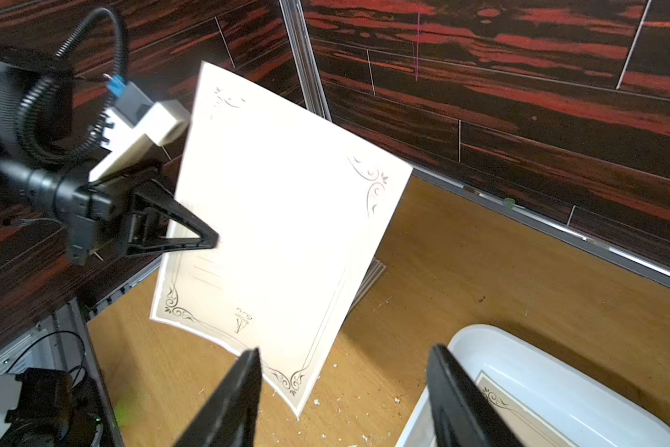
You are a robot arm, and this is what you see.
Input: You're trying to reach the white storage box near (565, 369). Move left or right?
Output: right
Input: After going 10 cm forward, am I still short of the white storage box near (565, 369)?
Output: yes
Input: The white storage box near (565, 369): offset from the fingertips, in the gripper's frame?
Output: 27.0 cm to the right, 26.6 cm down and 18.6 cm forward
